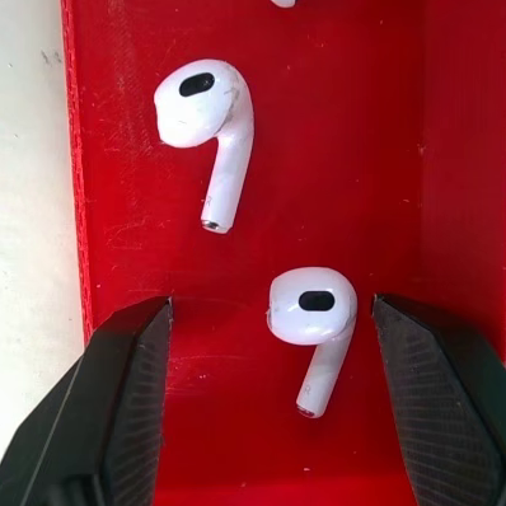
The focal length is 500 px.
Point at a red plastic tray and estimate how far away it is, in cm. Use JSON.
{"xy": [385, 83], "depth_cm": 10.6}
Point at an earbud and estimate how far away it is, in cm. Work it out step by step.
Pixel: (204, 98)
Edges: (197, 62), (221, 233)
Span in pixels = √((221 - 197)² + (233 - 62)²) = 173 px
Real span ≈ 3.4 cm
Depth = focal length × real span / span in pixels = 500 × 3.4 / 173 = 9.8 cm
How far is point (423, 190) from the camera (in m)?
0.110
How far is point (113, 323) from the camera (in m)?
0.088
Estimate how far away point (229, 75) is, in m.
0.094
